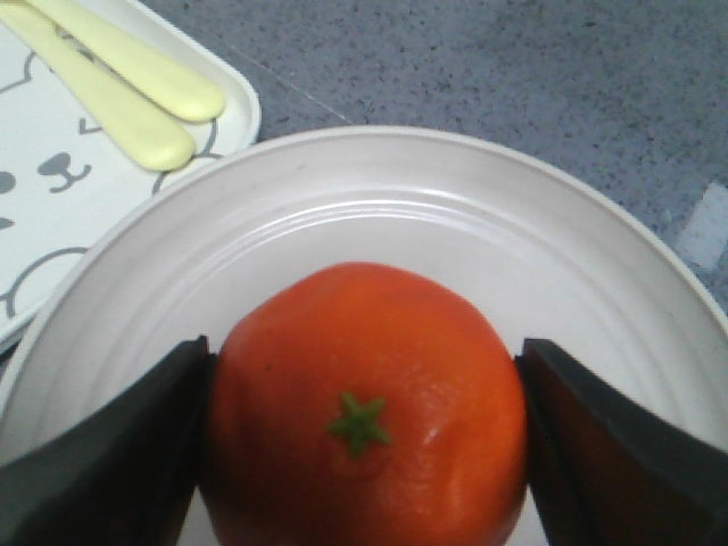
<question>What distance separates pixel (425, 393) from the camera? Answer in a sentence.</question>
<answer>I'd estimate 3.5 inches.</answer>
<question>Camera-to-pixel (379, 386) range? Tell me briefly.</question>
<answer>Around 3.5 inches.</answer>
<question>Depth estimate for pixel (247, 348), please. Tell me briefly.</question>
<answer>Depth: 4.0 inches.</answer>
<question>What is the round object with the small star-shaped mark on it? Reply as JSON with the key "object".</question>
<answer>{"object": "tomato"}</answer>
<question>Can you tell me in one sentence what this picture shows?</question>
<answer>A red tomato is held between dark gripper fingers over a round white plate, with a white tray bearing a cartoon animal face and two pale yellow handles beside it on a speckled grey surface.</answer>
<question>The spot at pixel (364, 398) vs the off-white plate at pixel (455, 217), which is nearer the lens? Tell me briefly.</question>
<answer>The spot at pixel (364, 398).</answer>
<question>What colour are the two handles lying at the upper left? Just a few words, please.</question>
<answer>Pale yellow</answer>
